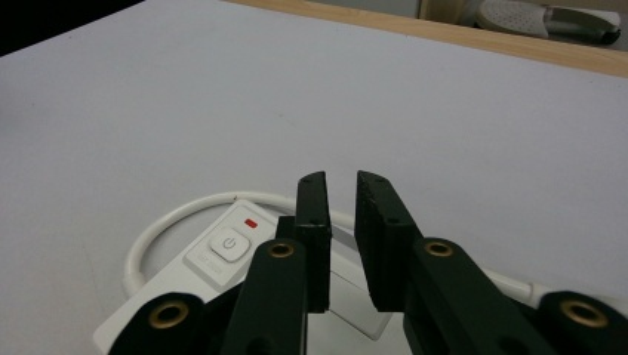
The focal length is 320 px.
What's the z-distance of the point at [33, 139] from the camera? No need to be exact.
Around 0.26 m
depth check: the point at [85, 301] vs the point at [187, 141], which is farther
The point at [187, 141]
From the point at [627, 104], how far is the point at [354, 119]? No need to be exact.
Around 0.19 m
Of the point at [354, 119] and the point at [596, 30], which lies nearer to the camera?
The point at [354, 119]
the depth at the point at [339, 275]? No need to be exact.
Around 0.13 m
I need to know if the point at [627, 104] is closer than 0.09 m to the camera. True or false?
False
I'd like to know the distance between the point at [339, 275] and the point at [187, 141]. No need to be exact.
Around 0.17 m
